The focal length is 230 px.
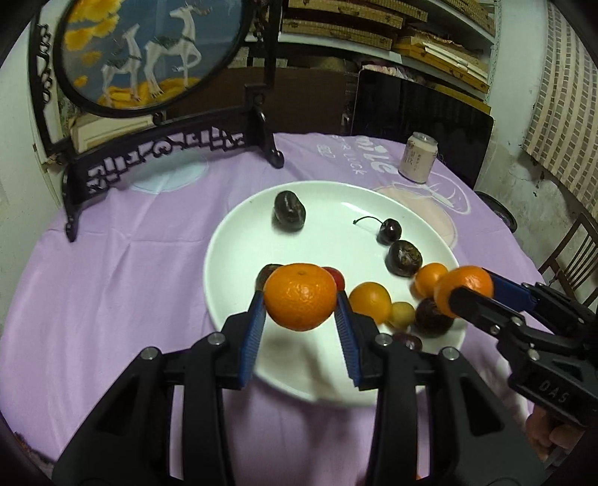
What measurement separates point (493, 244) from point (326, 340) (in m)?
0.34

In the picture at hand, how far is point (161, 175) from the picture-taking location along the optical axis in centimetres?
34.8

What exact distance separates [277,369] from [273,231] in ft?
0.50

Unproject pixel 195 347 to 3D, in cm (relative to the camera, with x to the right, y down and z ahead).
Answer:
(-3.8, 4.1, 7.2)

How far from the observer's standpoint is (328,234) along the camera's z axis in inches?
10.44

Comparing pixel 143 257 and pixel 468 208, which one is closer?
pixel 143 257

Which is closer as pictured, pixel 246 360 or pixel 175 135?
pixel 246 360

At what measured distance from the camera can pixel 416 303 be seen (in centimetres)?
20.4

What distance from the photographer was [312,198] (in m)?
0.29

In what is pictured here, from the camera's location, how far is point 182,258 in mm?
224

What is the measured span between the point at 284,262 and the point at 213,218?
0.12 meters

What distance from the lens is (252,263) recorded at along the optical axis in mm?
219

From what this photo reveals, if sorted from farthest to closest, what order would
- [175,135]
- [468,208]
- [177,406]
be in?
[468,208] → [175,135] → [177,406]

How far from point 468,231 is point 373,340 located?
0.34 metres

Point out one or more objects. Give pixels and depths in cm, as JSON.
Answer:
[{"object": "mandarin", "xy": [301, 296], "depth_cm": 10.4}, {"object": "white plate", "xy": [239, 239], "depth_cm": 22.4}, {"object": "pale drink can", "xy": [418, 157], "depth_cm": 37.5}, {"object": "cherry", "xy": [388, 231], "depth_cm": 24.9}, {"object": "yellow fruit", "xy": [402, 313], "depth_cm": 17.2}]

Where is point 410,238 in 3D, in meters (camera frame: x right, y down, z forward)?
(0.138, 0.001, 0.262)

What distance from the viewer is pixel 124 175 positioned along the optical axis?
30.5 centimetres

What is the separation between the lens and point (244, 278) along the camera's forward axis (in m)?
0.20
